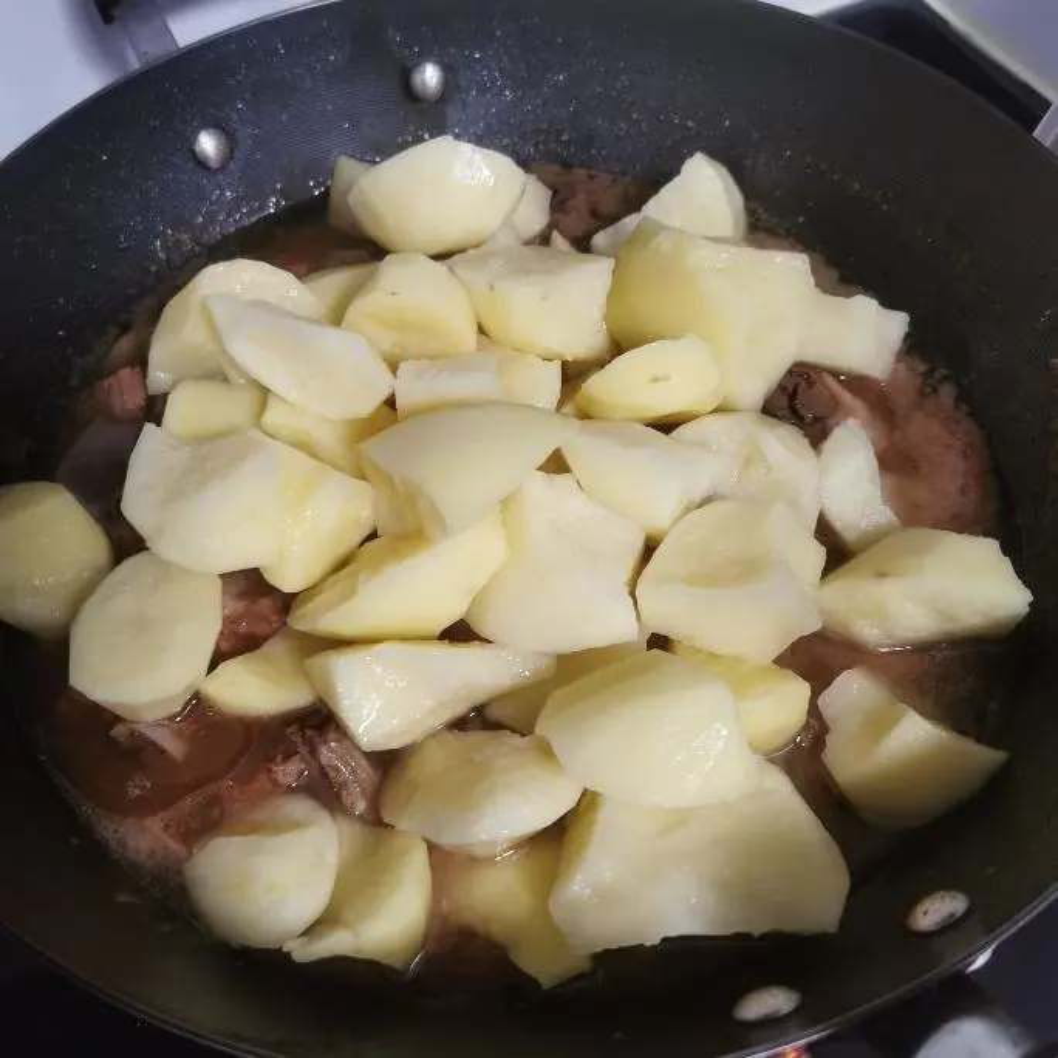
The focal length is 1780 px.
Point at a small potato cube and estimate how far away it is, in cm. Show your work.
Location: (924, 591)
Edges: (820, 599), (1027, 588)
Apparent span = sqrt((1027 - 820)^2 + (599 - 588)^2) = 207 px
Real span: about 4.6 cm
Distance from the camera = focal length * real span / apparent span = 1780 * 4.6 / 207 = 39.6 cm
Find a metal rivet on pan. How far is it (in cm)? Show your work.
Location: (938, 911)
Edges: (908, 924), (969, 897)
Apparent span = sqrt((969 - 908)^2 + (924 - 897)^2) = 67 px
Real span: about 1.3 cm
Distance from the camera = focal length * real span / apparent span = 1780 * 1.3 / 67 = 34.5 cm
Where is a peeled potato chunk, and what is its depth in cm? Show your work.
Location: (696, 870)
Edges: (557, 882), (842, 857)
Apparent span = sqrt((842 - 557)^2 + (882 - 857)^2) = 286 px
Real span: about 5.8 cm
Distance from the camera = focal length * real span / apparent span = 1780 * 5.8 / 286 = 36.1 cm
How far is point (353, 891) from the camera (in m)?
0.370
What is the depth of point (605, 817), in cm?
36.3
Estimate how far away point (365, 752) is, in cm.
38.6
